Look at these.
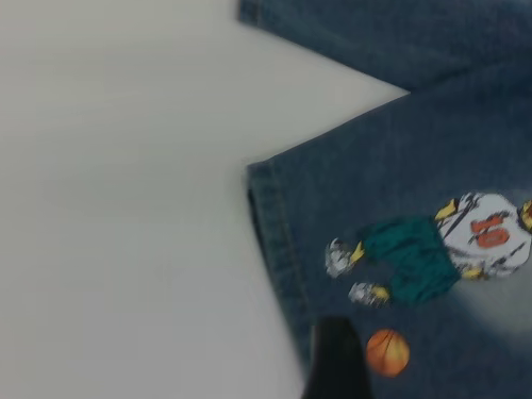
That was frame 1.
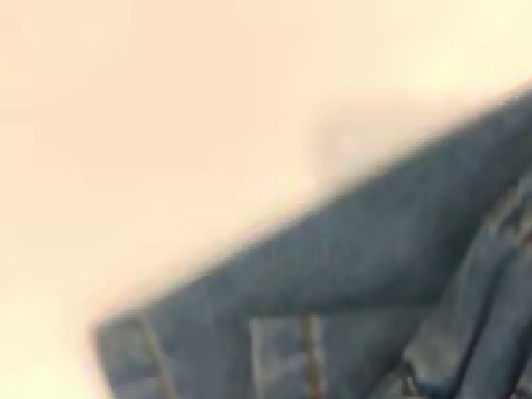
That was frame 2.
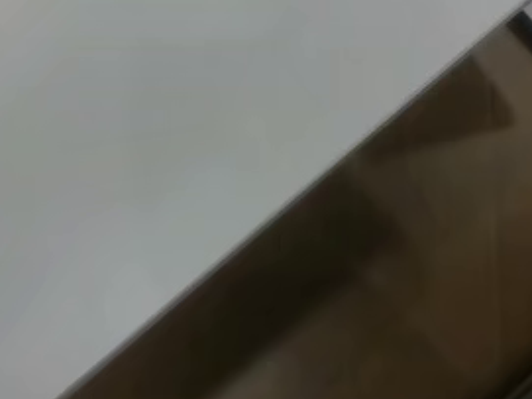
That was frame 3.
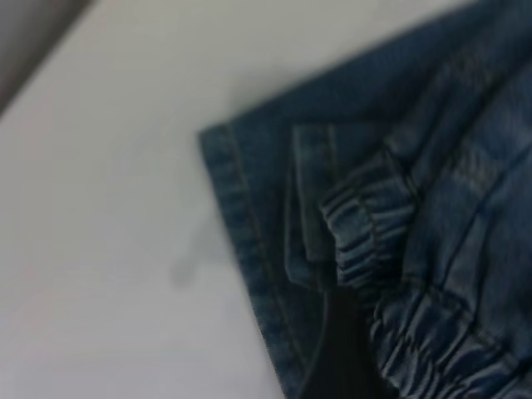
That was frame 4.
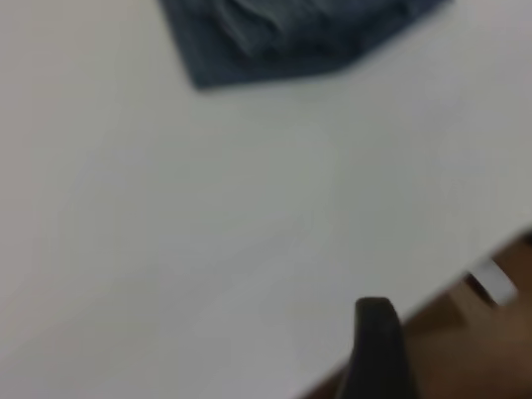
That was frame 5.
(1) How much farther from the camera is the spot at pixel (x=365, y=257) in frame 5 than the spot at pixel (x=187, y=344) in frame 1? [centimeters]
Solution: 11.5
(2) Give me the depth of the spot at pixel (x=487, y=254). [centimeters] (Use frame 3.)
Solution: 131.0
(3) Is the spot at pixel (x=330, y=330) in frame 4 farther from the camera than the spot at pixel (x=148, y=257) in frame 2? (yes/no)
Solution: no
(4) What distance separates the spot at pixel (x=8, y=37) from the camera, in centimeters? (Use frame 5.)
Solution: 63.5
